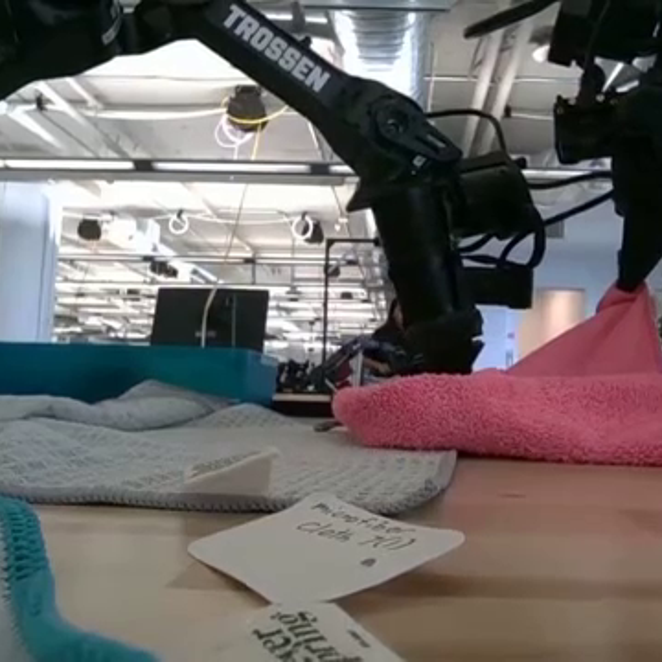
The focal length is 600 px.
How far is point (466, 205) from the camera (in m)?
0.492
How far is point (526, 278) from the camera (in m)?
0.471
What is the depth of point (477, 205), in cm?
49.2
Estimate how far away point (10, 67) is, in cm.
42.6
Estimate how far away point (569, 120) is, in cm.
40.9
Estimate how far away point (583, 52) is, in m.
0.433
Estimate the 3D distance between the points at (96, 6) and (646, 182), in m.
0.399
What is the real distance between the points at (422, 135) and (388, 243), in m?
0.089
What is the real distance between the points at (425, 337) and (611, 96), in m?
0.205
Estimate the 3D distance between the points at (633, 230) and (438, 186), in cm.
16.4
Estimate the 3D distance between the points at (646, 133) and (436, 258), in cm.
18.4
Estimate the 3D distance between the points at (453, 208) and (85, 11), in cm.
30.4
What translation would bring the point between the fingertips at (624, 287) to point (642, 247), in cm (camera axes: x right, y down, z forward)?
0.8, -2.7, -1.3
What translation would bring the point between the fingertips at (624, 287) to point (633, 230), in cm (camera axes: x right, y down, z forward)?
0.2, -3.8, -1.2
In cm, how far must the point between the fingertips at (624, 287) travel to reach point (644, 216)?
5.0
